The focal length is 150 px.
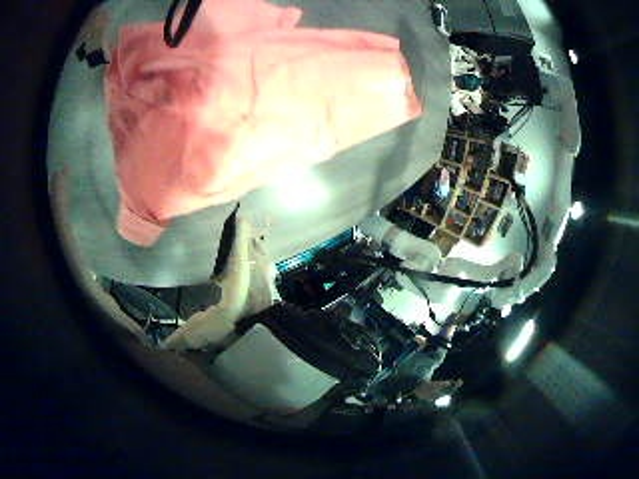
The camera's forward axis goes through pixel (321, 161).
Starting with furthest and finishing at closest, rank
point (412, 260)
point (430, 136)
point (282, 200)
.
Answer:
point (430, 136) → point (412, 260) → point (282, 200)

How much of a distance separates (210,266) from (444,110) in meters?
1.04

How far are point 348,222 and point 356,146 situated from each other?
20.6cm

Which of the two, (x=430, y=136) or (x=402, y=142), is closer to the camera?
(x=402, y=142)

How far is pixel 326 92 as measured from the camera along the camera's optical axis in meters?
0.23

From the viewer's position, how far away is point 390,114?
33.9cm

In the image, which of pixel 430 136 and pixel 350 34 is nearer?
pixel 350 34

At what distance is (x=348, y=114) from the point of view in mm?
268

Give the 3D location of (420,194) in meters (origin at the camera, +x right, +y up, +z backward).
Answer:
(1.194, -0.401, -1.607)

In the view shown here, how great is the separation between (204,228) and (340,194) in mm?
274

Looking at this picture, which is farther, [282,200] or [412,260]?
[412,260]

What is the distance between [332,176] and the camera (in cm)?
30.6

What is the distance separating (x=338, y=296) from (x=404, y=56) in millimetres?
759

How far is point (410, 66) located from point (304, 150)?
0.41 m

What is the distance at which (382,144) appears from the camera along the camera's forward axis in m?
0.37

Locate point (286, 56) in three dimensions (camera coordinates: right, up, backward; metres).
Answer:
(-0.048, 0.142, -0.176)

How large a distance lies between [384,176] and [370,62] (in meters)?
0.30

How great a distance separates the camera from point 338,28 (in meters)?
0.22

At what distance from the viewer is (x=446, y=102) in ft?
2.02

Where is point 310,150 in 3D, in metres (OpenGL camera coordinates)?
(-0.018, 0.018, -0.242)

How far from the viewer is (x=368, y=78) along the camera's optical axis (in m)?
0.28

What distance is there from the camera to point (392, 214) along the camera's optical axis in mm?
2345

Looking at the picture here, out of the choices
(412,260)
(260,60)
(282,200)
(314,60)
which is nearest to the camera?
(260,60)
